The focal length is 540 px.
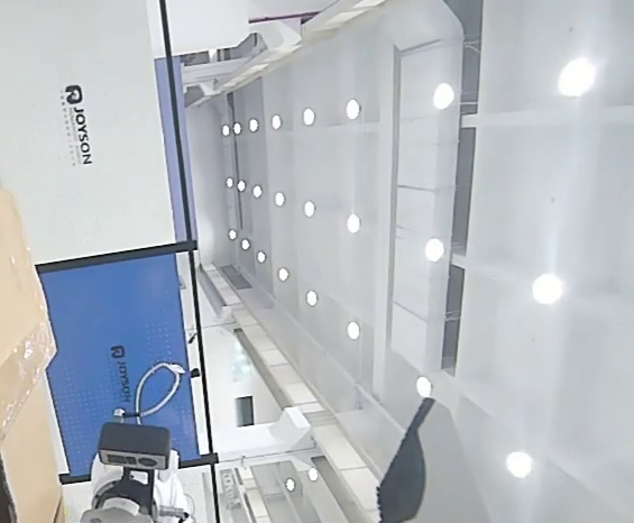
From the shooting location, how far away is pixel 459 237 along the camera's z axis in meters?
5.89

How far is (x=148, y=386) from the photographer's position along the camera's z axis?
10.359 feet

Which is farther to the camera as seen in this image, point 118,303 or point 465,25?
point 465,25

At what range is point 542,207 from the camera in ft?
16.81

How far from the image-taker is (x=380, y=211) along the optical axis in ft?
20.95

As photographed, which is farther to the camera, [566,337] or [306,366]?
[306,366]

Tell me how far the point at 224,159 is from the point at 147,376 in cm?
463.8

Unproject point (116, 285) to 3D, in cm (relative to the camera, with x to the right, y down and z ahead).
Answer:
(-112.0, 10.5, 299.5)

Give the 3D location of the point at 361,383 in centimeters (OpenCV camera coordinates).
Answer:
(57.3, 148.7, 695.4)

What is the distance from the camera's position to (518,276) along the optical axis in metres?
5.28

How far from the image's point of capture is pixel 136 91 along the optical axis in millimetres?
2765

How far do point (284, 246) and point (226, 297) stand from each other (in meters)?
1.05

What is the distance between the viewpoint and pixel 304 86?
723.9 cm

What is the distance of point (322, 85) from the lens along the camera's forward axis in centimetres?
703.7

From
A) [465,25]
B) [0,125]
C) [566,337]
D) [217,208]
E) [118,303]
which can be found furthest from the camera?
[217,208]

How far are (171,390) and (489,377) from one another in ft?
11.13

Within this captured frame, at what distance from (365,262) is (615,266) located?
2.58m

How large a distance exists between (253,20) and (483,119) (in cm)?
231.6

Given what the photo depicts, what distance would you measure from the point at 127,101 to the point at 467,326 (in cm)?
395.4

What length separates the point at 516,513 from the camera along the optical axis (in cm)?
510.3

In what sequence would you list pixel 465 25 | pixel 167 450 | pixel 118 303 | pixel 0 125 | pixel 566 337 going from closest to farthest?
pixel 167 450
pixel 0 125
pixel 118 303
pixel 566 337
pixel 465 25

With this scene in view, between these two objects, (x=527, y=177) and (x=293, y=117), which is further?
(x=293, y=117)

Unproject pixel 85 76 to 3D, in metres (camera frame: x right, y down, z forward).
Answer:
(-1.122, -0.942, 2.690)
